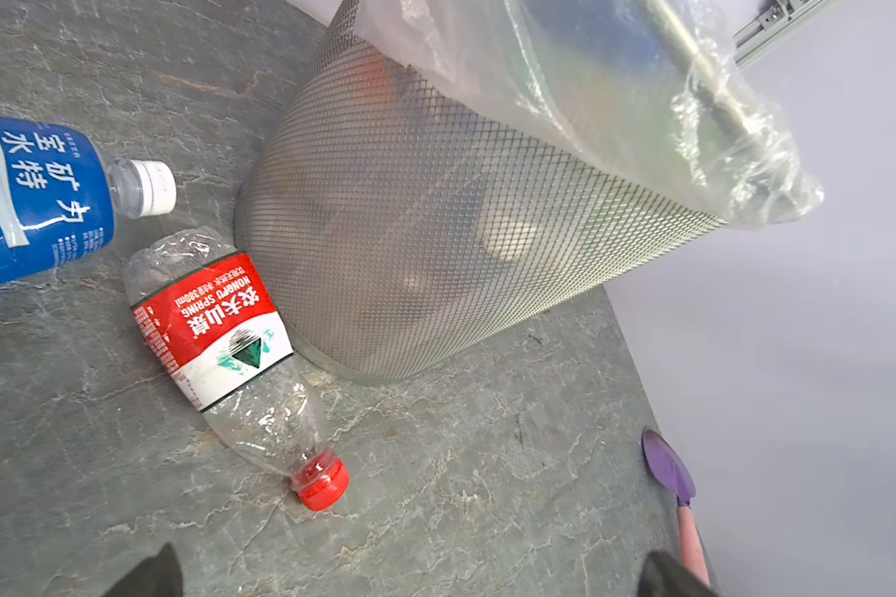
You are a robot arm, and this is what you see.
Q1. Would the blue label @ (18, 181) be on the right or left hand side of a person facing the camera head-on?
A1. Right.

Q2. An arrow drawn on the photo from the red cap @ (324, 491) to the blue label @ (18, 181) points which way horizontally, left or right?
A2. Left.

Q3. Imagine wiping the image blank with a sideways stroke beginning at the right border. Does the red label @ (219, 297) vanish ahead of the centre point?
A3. No.

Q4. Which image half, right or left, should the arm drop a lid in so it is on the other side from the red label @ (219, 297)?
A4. Right.

